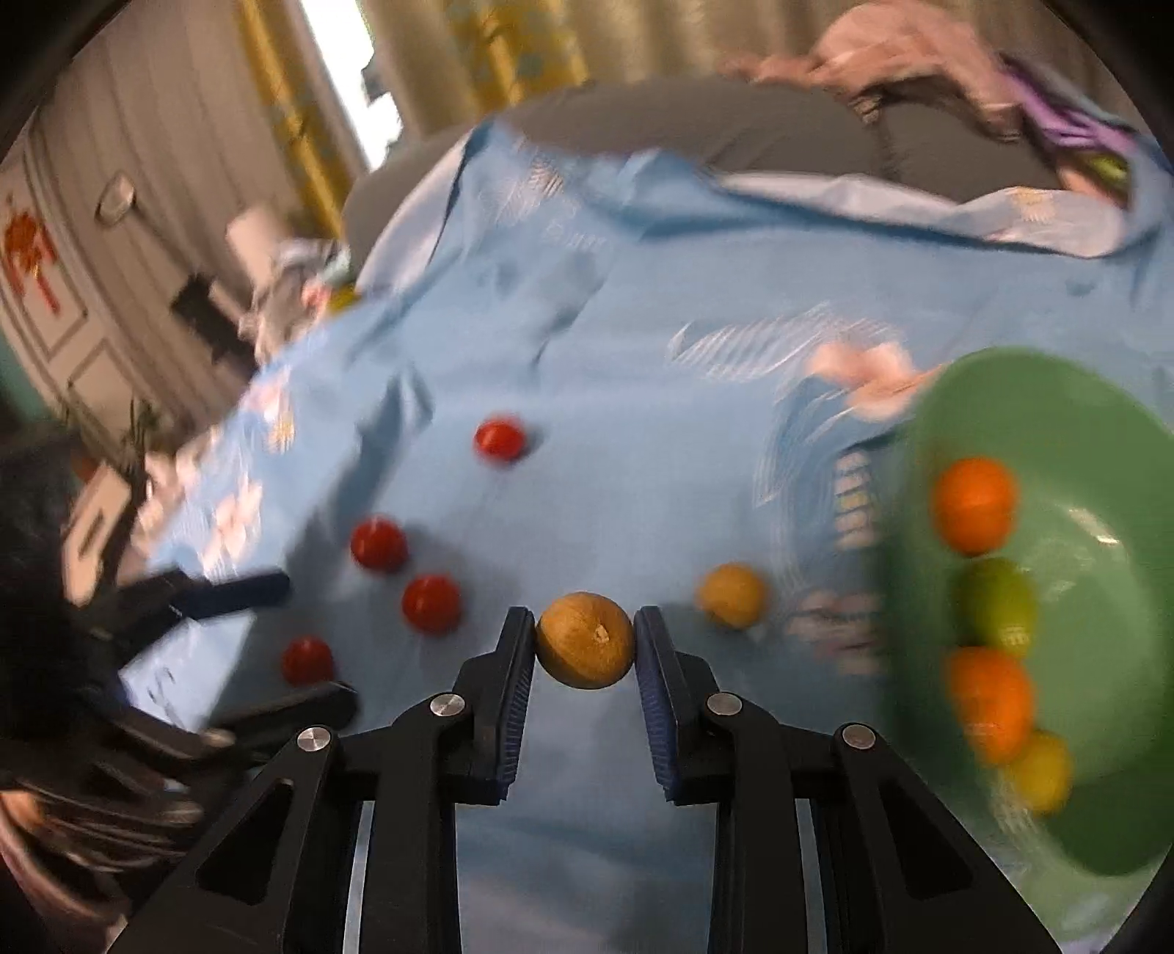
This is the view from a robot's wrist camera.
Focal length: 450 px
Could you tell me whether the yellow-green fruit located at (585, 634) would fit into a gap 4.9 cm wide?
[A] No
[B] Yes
[B]

